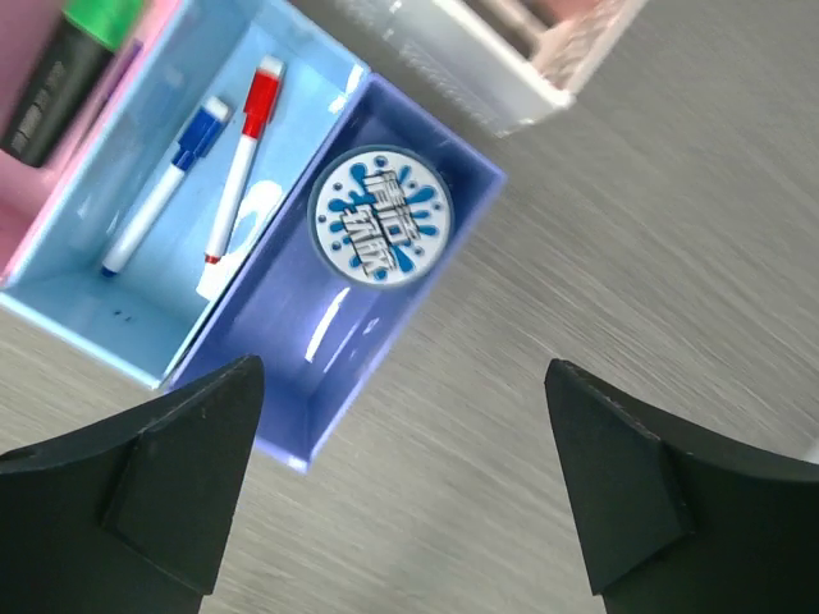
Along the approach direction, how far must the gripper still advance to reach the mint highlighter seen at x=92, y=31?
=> Along the gripper's pointing direction, the mint highlighter seen at x=92, y=31 lies ahead of the fingertips by 17.0 cm.
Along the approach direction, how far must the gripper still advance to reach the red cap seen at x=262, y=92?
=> Along the gripper's pointing direction, the red cap seen at x=262, y=92 lies ahead of the fingertips by 16.5 cm.
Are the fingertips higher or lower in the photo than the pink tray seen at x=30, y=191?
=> The fingertips are lower in the photo.
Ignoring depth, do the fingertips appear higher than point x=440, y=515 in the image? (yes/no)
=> Yes.
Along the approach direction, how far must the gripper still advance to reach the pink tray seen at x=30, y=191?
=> Along the gripper's pointing direction, the pink tray seen at x=30, y=191 lies ahead of the fingertips by 13.2 cm.
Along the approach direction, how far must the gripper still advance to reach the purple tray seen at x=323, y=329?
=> Along the gripper's pointing direction, the purple tray seen at x=323, y=329 lies ahead of the fingertips by 9.7 cm.
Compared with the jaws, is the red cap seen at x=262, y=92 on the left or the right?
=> The side of the gripper that the red cap seen at x=262, y=92 is on is the left.
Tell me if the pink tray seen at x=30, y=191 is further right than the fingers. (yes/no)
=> no
